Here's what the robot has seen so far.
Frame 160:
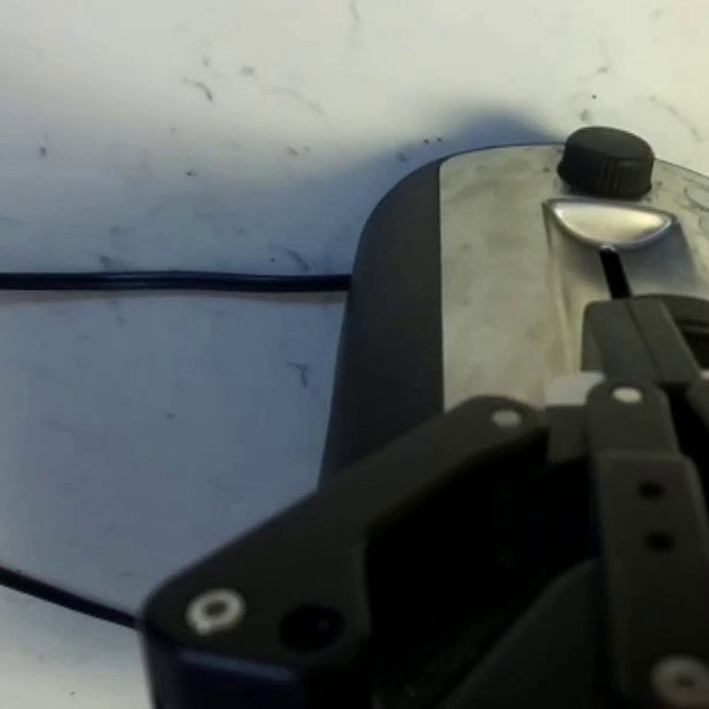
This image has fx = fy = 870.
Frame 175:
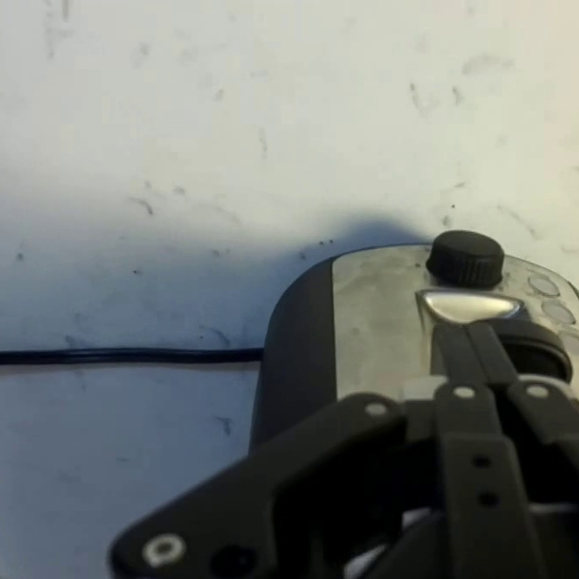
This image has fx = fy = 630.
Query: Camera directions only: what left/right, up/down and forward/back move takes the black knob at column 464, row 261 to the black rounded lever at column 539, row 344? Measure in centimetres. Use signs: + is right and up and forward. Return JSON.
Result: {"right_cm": 2, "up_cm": -3, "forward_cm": -3}
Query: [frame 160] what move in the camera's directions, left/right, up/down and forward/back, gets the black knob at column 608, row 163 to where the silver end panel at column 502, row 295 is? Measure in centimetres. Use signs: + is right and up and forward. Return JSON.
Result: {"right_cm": -3, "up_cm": -4, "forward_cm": -4}
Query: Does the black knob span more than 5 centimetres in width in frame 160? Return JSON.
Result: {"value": false}
